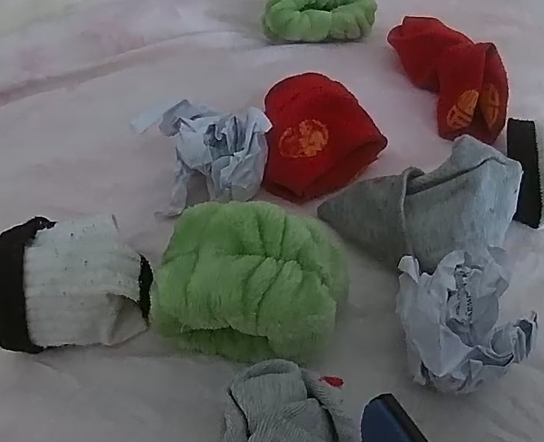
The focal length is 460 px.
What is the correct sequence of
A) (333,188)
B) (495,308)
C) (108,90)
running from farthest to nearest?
(108,90) > (333,188) > (495,308)

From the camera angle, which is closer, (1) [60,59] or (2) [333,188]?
(2) [333,188]

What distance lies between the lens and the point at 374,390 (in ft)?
0.694

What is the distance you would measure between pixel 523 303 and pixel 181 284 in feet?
0.619

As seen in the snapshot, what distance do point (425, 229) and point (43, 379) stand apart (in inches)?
8.70

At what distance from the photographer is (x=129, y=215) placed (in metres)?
0.291

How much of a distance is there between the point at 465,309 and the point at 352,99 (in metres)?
0.160

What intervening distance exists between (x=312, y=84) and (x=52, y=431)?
0.853 ft

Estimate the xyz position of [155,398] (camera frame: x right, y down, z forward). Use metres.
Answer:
(-0.057, 0.088, 0.212)

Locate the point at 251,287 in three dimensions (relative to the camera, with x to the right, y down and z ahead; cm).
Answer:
(-0.9, 2.8, 19.6)

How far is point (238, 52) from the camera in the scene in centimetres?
40.8

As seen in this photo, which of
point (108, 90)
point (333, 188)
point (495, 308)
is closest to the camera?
point (495, 308)

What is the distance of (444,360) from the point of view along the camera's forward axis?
7.21 inches

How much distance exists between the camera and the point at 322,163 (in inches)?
11.21

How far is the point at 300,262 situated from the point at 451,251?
0.267ft

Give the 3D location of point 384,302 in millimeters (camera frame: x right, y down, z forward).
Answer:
(62, 42, 244)

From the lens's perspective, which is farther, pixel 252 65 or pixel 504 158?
pixel 252 65

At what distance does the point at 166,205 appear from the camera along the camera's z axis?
0.963 ft

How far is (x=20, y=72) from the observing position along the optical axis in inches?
16.41

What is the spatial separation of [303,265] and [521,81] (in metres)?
0.319

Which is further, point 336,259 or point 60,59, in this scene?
point 60,59

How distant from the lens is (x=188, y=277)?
0.674 feet

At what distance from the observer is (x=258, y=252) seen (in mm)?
207
